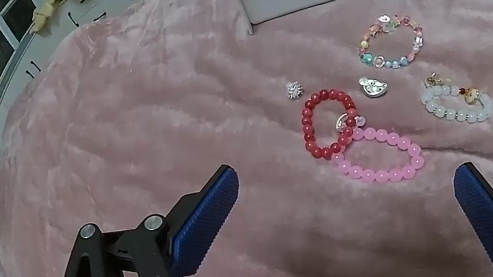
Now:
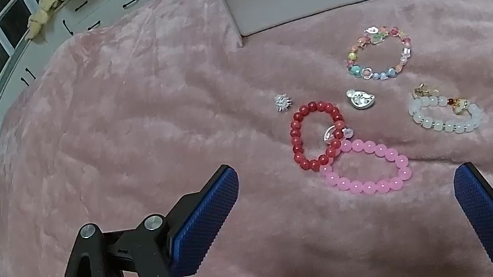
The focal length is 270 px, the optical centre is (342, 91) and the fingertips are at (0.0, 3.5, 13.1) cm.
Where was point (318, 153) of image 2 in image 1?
[330, 141]
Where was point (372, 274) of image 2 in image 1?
[382, 264]
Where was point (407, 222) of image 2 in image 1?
[419, 211]
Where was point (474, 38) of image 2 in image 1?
[485, 28]
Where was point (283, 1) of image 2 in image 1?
out of view
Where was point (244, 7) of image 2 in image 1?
out of view
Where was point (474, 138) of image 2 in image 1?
[486, 128]
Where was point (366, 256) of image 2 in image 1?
[377, 245]
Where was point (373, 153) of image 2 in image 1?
[385, 141]
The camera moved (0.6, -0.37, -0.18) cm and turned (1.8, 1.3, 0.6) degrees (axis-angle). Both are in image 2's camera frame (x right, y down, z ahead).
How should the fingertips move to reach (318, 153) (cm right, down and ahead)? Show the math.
Same point in image 1: (330, 141)
Lens distortion: small
With the camera's turn undone = (330, 141) rotated by (-1.8, -1.3, -0.6) degrees = (324, 150)
Parallax in x = 324 - 318 = 6 px, too small to triangulate
Estimated depth: about 25.1 cm
Right of the camera: about -2.3 cm
Down from the camera: about 6.0 cm
From the fingertips = (right, down, depth) - fingertips = (-2.3, 6.0, 25.1) - (0.0, 3.5, 13.1) = (-2.3, 2.5, 12.0) cm
Between the fingers? no
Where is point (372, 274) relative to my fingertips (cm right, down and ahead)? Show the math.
Same point in image 1: (382, 264)
Lens distortion: too large to triangulate
Estimated depth: about 17.5 cm
Right of the camera: about 2.3 cm
Down from the camera: about 14.3 cm
From the fingertips = (right, down, depth) - fingertips = (2.3, 14.3, 17.5) - (0.0, 3.5, 13.1) = (2.3, 10.8, 4.4) cm
Between the fingers? no
